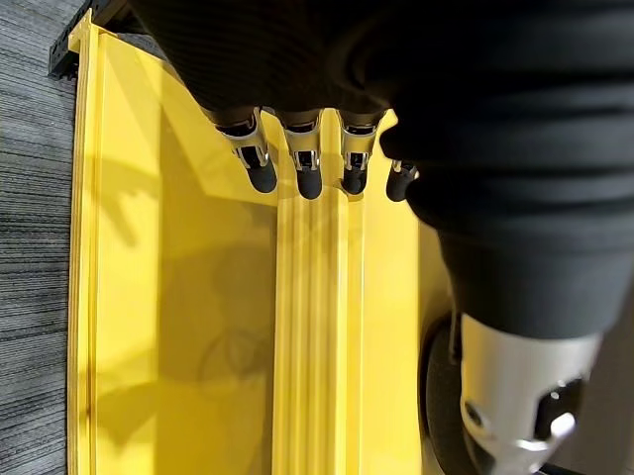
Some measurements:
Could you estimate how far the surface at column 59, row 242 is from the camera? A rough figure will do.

Roughly 47 cm.

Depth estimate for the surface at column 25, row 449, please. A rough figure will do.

Roughly 43 cm.

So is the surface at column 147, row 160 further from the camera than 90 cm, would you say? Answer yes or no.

No.

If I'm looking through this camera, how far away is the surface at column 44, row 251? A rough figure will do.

Roughly 45 cm.

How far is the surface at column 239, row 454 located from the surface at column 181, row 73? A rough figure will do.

Roughly 57 cm.

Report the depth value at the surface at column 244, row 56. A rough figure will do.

Roughly 7 cm.

